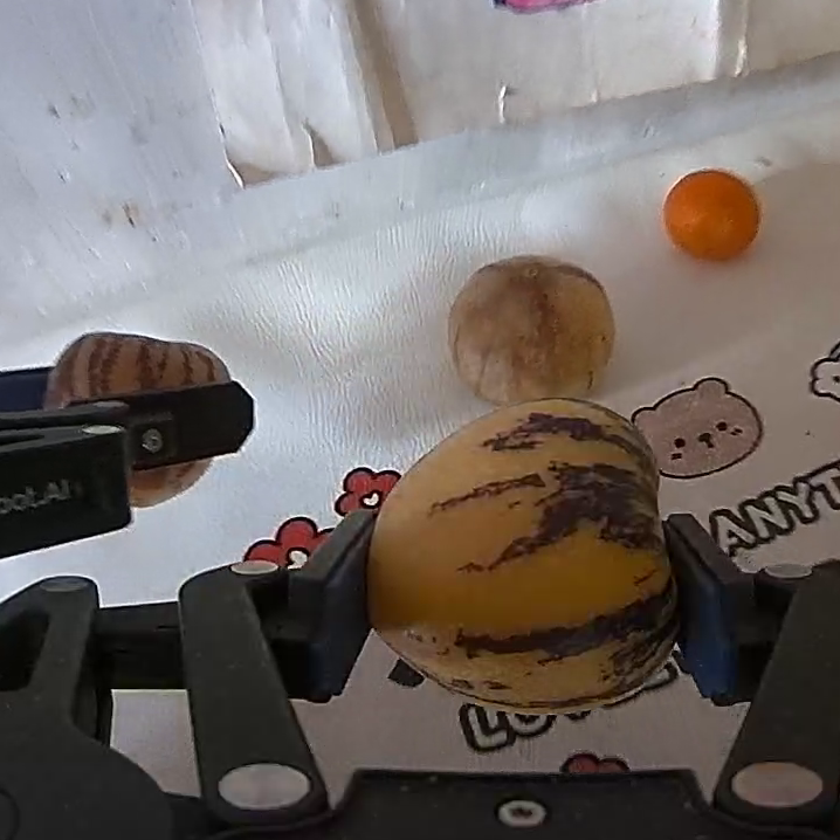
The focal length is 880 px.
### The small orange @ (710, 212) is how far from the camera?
11.6 inches

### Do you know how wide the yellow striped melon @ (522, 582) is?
1.6 inches

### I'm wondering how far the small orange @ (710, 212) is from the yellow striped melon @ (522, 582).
8.3 inches

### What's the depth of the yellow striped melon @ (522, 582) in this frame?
4.3 inches

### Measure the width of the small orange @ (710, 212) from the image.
1.3 inches

